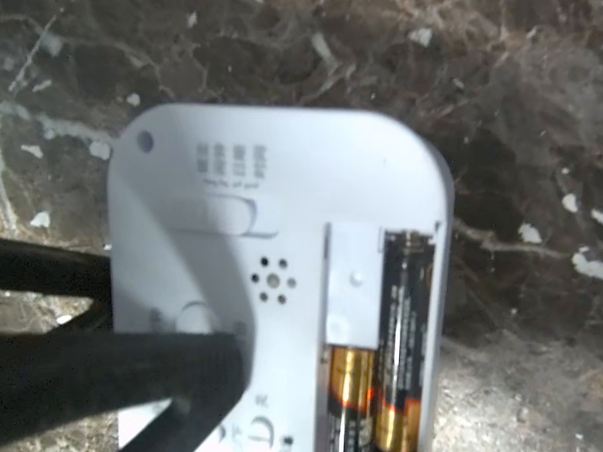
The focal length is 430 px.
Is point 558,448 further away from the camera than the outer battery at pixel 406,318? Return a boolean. true
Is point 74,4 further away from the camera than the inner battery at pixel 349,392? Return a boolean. true
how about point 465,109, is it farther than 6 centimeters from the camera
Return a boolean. true
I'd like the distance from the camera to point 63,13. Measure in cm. ~16.2 centimeters
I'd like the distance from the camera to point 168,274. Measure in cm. ~10.1 centimeters
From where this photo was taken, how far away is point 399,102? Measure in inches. ~5.0 inches
